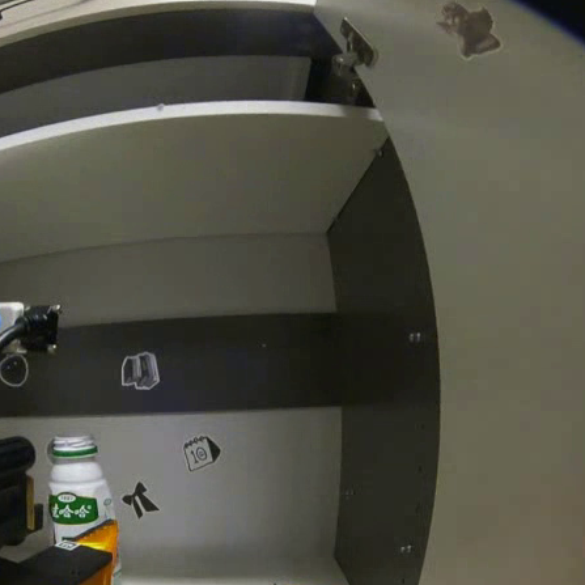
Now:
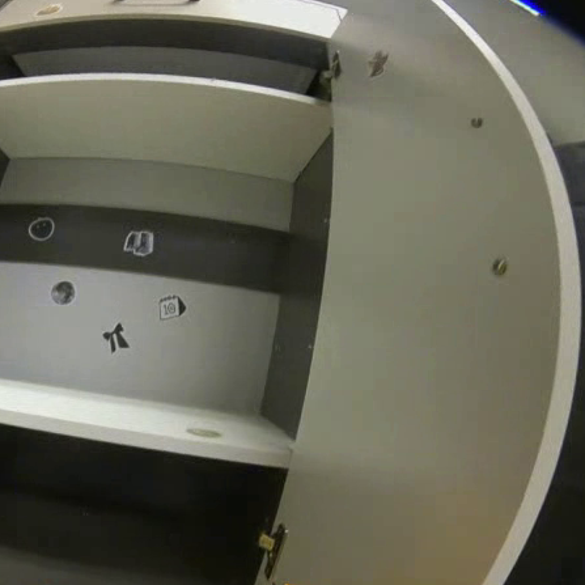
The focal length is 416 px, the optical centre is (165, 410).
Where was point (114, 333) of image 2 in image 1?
[136, 495]
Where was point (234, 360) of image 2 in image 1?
[296, 509]
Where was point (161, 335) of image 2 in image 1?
[196, 491]
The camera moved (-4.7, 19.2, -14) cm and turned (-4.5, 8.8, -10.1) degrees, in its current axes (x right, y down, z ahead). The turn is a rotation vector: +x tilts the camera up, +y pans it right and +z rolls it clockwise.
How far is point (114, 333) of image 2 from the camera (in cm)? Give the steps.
Match in image 1: (136, 495)
Lens distortion: too large to triangulate
Depth ≈ 60.8 cm
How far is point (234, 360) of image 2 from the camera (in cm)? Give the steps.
Match in image 1: (296, 509)
Lens distortion: too large to triangulate
Depth ≈ 61.2 cm
